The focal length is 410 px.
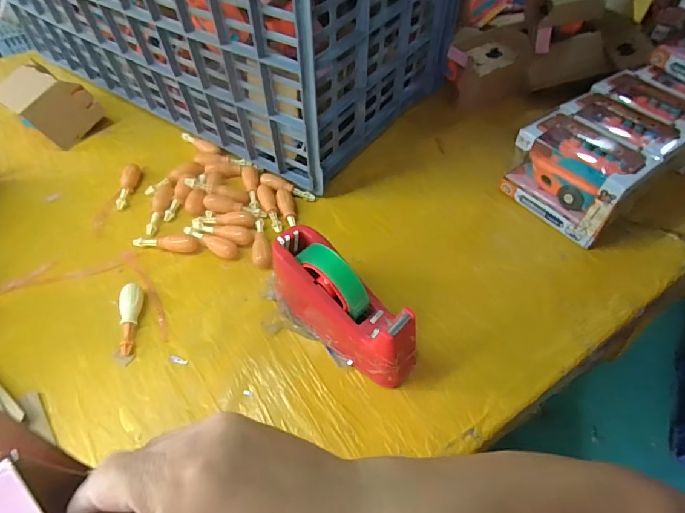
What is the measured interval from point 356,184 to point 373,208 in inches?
2.45

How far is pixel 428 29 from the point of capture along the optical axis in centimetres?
73.4

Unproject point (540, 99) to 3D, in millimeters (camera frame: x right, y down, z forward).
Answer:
(412, -326, 849)

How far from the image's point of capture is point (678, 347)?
46.55 inches

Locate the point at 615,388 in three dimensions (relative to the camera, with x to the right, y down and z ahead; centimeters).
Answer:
(74.1, 35.8, 111.0)

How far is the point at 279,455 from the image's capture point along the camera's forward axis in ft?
0.622

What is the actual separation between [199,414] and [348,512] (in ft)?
1.050

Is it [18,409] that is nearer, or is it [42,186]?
[18,409]

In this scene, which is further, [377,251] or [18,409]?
[377,251]

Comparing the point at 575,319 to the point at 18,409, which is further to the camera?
the point at 575,319

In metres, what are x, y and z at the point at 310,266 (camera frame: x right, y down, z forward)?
(-0.035, 0.011, 0.452)

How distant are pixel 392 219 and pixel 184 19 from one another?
0.402 m

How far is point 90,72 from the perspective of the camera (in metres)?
0.849

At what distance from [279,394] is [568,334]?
365mm

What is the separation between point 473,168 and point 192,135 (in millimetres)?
517

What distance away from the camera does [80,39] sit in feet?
2.519

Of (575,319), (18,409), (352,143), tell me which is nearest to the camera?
(18,409)

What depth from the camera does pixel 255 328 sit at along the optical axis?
51.8 cm

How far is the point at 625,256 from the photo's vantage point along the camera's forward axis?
1.955ft

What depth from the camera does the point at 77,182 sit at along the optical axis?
69.9 centimetres

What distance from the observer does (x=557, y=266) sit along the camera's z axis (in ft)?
1.918

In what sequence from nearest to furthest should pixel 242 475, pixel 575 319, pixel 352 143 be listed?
pixel 242 475 < pixel 575 319 < pixel 352 143

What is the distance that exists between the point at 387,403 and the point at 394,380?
3.2 cm
